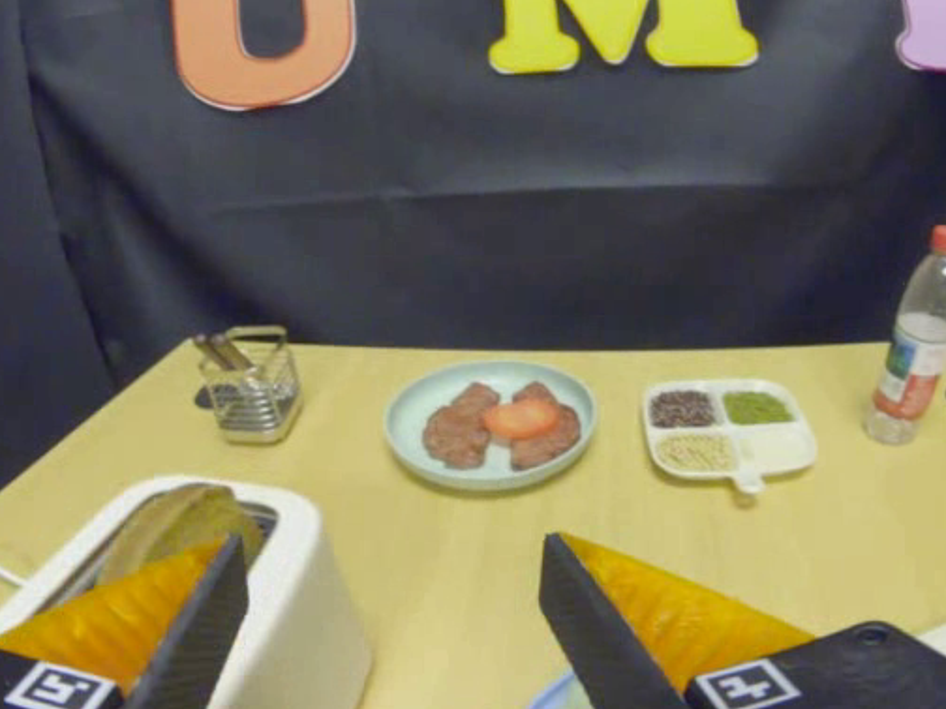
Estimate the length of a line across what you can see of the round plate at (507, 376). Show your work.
True size ≈ 20.0 cm
Edge pixels: (385, 425), (595, 425)
Size in the image = 595 - 385 = 210 px
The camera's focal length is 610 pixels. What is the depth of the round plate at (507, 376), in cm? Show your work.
Depth = focal length * true size / size in the image = 610 * 20.0 / 210 = 58.1 cm
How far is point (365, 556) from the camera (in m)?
0.417
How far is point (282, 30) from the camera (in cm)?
76.3
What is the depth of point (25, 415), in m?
0.844
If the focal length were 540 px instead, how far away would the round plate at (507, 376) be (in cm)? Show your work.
Depth = focal length * true size / size in the image = 540 * 20.0 / 210 = 51.4 cm
